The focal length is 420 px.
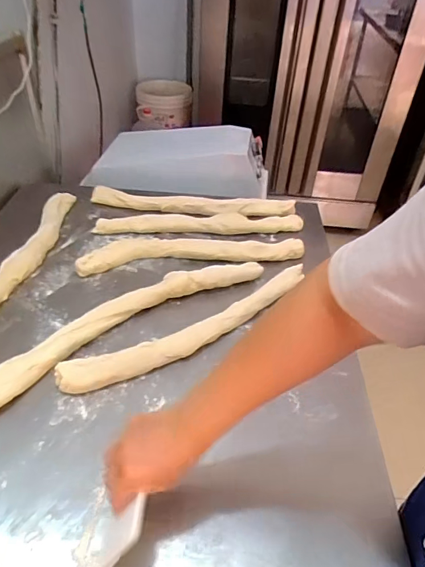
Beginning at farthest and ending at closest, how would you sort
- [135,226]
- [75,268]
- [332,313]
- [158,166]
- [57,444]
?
[158,166] → [135,226] → [75,268] → [57,444] → [332,313]

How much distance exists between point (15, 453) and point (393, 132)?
206.6 cm

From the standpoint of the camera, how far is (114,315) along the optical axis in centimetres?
74.6

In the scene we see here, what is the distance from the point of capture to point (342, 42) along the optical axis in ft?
6.052

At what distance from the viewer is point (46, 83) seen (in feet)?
4.186

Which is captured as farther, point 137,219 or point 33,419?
point 137,219

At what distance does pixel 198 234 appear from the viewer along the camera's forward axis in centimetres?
97.4

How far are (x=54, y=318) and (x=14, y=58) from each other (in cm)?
77.5

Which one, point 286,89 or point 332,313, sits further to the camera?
point 286,89

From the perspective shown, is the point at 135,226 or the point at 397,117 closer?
the point at 135,226

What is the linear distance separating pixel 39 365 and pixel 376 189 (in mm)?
2073

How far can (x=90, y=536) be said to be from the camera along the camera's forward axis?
48.9 cm

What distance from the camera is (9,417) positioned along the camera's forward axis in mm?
598

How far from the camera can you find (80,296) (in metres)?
0.811

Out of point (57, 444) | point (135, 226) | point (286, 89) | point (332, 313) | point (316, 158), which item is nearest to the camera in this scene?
point (332, 313)

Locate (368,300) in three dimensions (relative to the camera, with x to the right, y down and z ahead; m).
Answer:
(0.127, 0.014, 0.339)

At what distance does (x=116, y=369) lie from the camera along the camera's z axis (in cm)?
64.9

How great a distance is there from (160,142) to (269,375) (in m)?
0.973

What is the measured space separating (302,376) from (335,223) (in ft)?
7.004

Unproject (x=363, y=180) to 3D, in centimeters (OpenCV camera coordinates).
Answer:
(80.7, -55.1, 223.5)

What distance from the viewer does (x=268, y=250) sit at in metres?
0.904

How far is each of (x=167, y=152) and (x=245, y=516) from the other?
0.993 m

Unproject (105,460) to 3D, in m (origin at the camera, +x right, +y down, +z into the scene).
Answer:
(-0.124, 0.205, 0.483)
